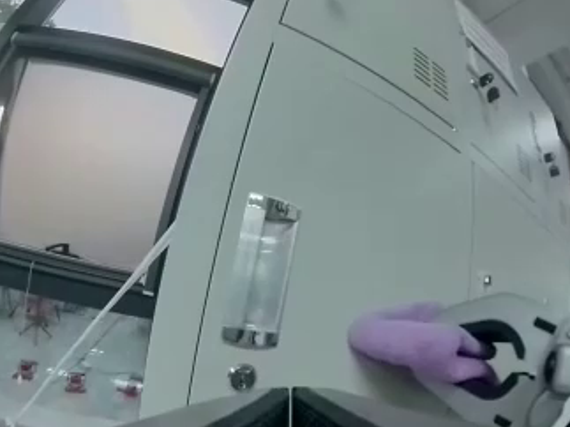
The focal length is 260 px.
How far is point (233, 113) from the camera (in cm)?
18.5
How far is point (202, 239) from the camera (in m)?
0.171
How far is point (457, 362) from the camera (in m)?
0.154
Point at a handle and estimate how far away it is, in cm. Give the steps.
Position in the image: (262, 269)
Edge pixels: (247, 347), (273, 197)
Apparent size = √((273 - 247)² + (347 - 197)²) = 152 px
True size ≈ 10.9 cm
Distance = focal length × true size / apparent size = 260 × 10.9 / 152 = 18.6 cm
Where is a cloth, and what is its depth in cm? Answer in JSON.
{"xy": [419, 341], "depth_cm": 16.0}
